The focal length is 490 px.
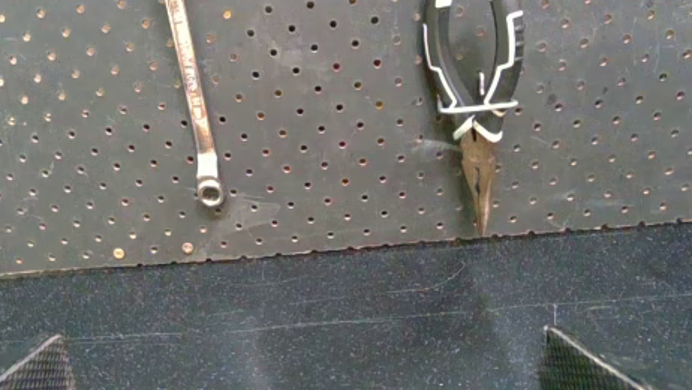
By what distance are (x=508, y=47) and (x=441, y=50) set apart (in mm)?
43

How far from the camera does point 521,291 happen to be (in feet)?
1.049

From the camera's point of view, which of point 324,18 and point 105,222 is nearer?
point 324,18

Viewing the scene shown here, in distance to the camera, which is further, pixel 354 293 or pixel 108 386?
pixel 354 293

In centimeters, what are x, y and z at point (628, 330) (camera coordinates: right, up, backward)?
(15.7, -7.6, -29.1)

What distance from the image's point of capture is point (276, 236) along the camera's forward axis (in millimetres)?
351

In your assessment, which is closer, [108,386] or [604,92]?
[108,386]

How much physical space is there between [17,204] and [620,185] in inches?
16.82

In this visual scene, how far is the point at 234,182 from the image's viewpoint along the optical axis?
33.3cm

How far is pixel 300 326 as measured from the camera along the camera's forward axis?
0.982 feet

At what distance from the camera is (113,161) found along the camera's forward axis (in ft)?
1.047

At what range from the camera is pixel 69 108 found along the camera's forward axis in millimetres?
303

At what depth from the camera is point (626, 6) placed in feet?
1.033

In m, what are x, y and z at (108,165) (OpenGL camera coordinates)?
(-0.165, 0.020, -0.320)

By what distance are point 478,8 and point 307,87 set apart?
4.56 inches

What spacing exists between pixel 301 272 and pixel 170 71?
0.532 feet

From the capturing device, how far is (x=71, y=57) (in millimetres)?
292

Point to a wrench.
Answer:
[183, 60]
